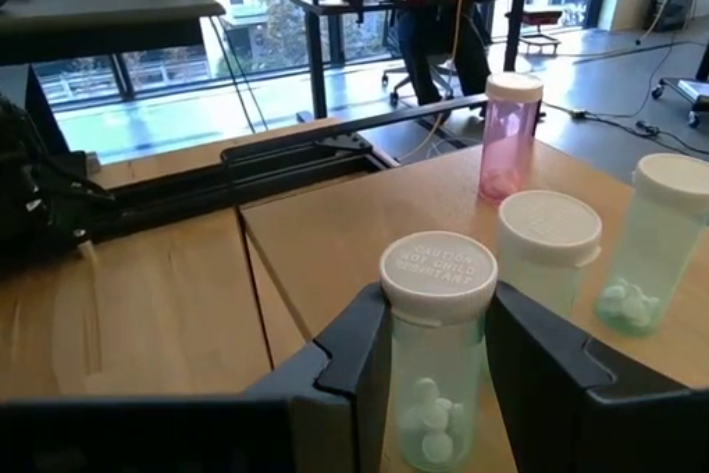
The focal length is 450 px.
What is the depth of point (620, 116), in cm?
296.8
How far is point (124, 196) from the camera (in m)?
0.482
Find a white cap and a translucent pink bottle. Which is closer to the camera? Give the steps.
White cap: pixel (438, 265), depth ≈ 10.3 cm
Translucent pink bottle: pixel (512, 88), depth ≈ 20.3 cm
Comparison: 10.3 < 20.3
Closer to the camera: white cap
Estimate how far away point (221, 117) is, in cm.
295.4
